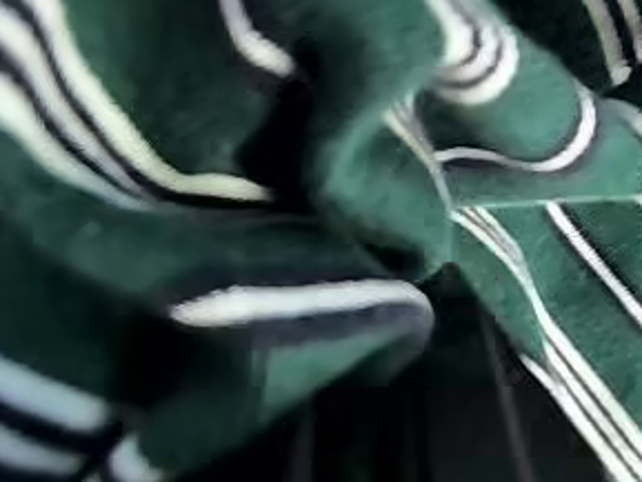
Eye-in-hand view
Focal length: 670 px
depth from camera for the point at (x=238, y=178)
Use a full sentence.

The picture puts the point at (x=238, y=178) at a depth of 6.1 cm.

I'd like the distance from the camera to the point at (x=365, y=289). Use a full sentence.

The estimated depth of the point at (x=365, y=289) from the camera is 6.2 cm.

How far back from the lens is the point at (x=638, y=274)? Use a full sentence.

Measured from the camera, the point at (x=638, y=274) is 10.0 cm away.

